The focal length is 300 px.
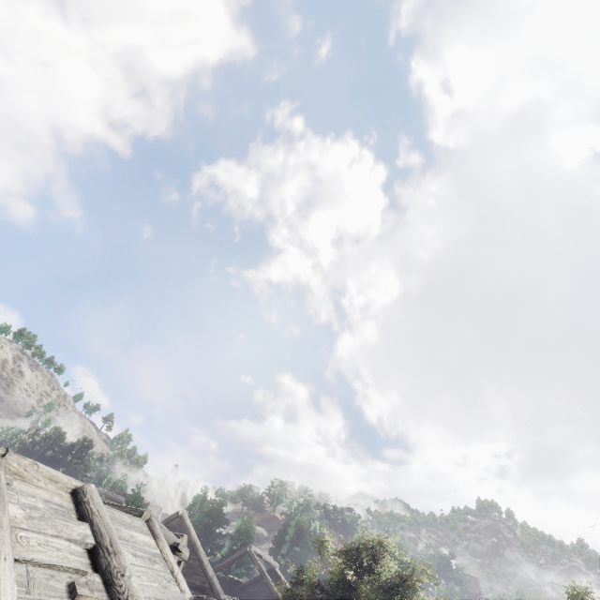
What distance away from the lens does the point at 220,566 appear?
23.2m

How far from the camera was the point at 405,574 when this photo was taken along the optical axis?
39.4 ft

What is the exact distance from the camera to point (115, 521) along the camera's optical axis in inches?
290

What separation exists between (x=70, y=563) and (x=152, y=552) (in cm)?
292

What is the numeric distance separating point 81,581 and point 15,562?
1.09m

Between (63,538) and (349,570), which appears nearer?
(63,538)

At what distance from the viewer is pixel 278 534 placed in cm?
4109

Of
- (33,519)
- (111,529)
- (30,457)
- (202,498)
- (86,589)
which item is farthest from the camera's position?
(30,457)

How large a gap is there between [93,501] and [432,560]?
3634 inches

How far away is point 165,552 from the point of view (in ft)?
25.6

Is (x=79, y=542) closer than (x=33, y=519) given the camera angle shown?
No

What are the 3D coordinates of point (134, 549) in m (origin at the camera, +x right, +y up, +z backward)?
(-3.85, -5.82, -6.98)

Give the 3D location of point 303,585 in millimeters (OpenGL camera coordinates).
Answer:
(137, -11924, -12531)

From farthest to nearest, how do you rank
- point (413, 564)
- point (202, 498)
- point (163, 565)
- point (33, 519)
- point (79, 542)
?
point (202, 498)
point (413, 564)
point (163, 565)
point (79, 542)
point (33, 519)

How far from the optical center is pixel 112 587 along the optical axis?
5242 mm

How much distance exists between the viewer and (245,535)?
32469mm

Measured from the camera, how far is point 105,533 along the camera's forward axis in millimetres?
6094

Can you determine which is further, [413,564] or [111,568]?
[413,564]

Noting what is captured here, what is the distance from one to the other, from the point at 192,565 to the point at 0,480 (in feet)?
49.0

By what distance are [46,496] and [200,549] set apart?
13.8m

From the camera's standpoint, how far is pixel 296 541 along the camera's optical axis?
39.6m

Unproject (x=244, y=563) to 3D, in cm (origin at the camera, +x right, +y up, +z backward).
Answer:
(-566, -2678, -3044)

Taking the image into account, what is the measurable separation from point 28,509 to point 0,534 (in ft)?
3.30
